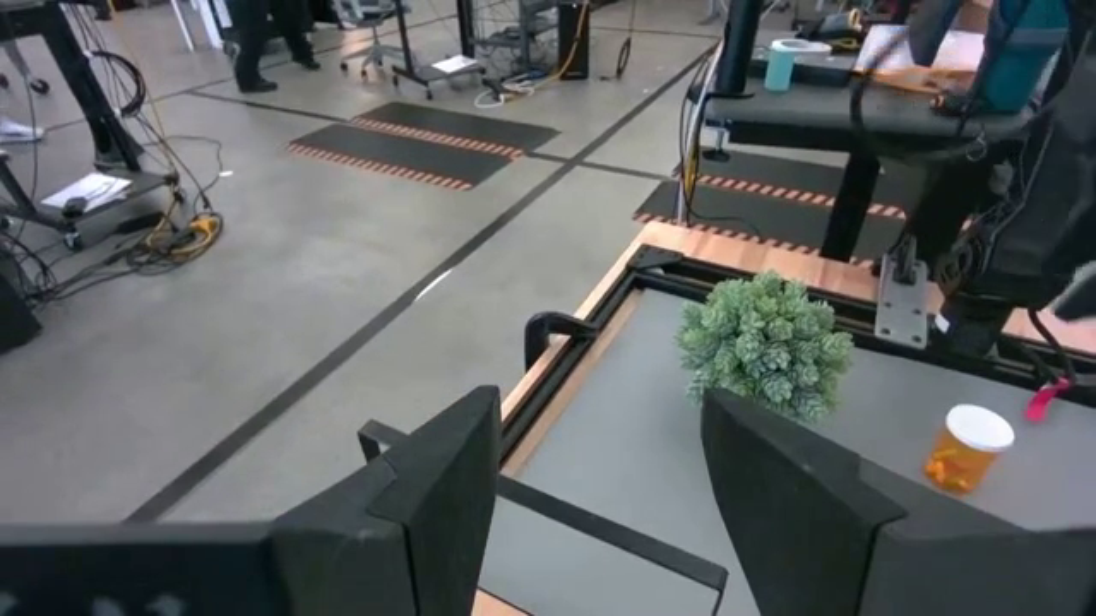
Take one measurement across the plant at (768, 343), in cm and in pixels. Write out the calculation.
Real size ≈ 13.6 cm
Edges: (682, 327), (849, 358)
Apparent size = √((849 - 682)² + (358 - 327)²) = 170 px
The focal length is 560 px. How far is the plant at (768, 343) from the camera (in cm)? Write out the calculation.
Distance = focal length · real size / apparent size = 560 · 13.6 / 170 = 44.8 cm
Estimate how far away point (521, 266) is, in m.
2.256
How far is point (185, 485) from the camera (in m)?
1.482
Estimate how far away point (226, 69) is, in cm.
468.2
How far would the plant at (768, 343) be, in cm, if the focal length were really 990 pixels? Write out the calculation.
Distance = focal length · real size / apparent size = 990 · 13.6 / 170 = 79.2 cm
